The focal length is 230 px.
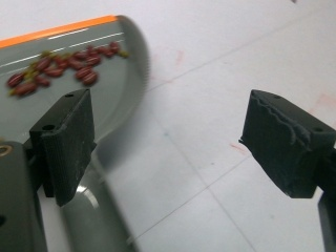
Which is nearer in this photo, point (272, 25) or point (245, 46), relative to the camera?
point (245, 46)

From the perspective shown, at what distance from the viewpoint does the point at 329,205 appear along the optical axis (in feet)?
0.237

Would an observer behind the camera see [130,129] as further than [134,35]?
No

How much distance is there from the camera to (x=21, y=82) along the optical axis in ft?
0.597

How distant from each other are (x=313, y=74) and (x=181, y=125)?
15.1 centimetres

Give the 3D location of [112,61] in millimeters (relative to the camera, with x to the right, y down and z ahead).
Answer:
(-52, -60, 208)

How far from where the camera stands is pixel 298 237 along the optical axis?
0.155m

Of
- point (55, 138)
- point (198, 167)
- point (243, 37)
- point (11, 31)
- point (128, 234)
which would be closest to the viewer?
point (55, 138)

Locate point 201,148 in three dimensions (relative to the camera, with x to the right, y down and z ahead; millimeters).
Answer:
(25, 17, 177)

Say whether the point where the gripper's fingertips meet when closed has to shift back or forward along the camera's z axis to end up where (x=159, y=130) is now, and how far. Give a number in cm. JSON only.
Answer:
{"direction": "forward", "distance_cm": 7.2}

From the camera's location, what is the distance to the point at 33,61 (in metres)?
0.194

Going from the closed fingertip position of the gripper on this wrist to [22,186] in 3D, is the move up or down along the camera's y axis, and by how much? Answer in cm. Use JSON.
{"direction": "down", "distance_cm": 2.0}

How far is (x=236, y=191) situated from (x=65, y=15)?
231 mm

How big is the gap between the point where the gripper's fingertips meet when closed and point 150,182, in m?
0.068

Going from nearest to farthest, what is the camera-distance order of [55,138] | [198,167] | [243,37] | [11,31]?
[55,138] < [198,167] < [11,31] < [243,37]

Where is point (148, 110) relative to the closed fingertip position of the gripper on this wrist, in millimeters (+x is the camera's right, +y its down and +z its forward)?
(-15, -8, 80)

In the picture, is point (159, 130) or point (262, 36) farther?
point (262, 36)

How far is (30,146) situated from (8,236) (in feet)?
0.118

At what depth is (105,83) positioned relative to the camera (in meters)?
0.195

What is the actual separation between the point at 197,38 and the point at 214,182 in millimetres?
150

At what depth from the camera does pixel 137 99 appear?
192mm

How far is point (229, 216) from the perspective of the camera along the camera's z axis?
155 millimetres

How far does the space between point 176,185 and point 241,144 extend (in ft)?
0.206

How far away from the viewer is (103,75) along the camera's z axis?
7.81 inches

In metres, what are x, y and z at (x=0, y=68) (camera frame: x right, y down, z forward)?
(-0.143, -0.049, 0.186)

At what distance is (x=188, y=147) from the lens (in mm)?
176

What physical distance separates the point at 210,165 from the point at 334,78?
167mm
